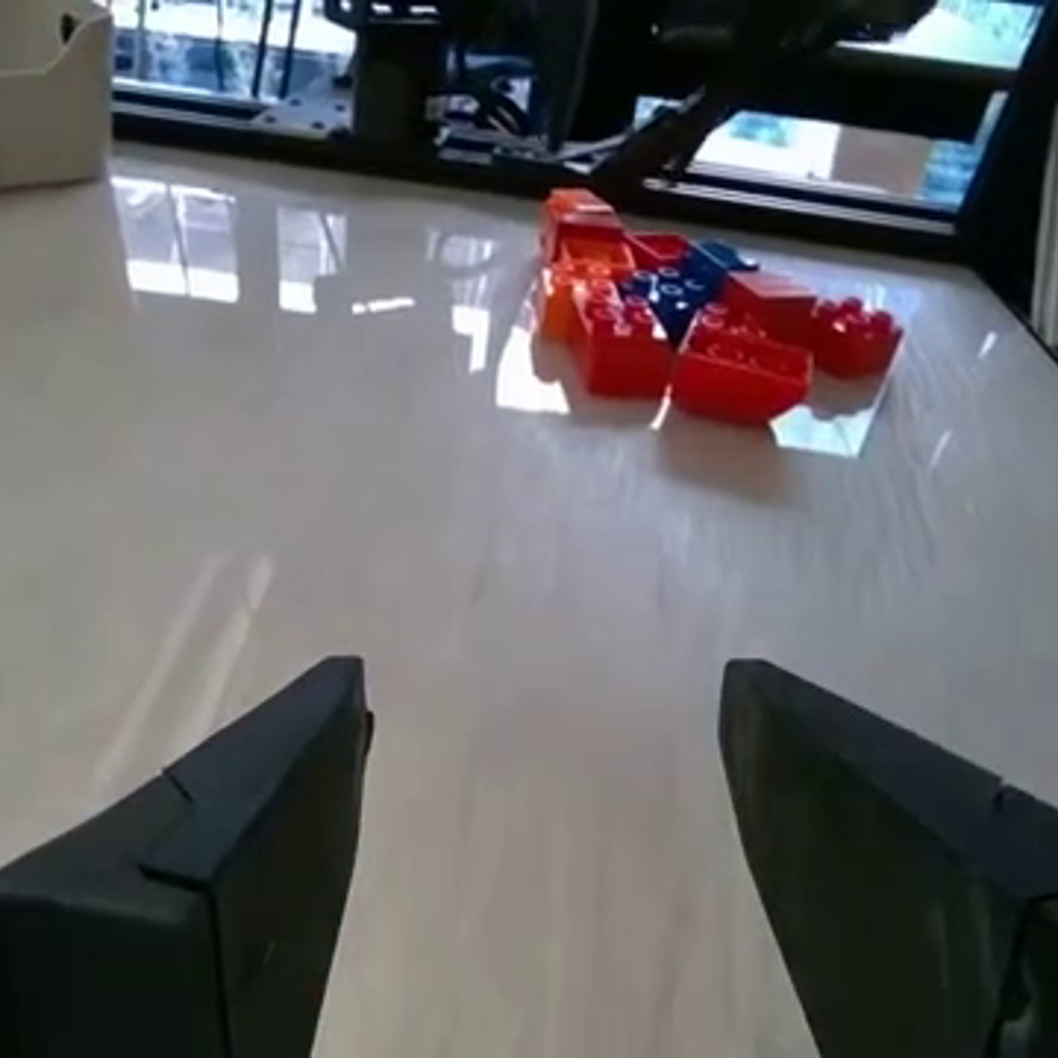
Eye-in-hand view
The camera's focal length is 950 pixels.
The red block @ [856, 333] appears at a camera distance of 399mm.
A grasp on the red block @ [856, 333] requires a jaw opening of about 39mm.
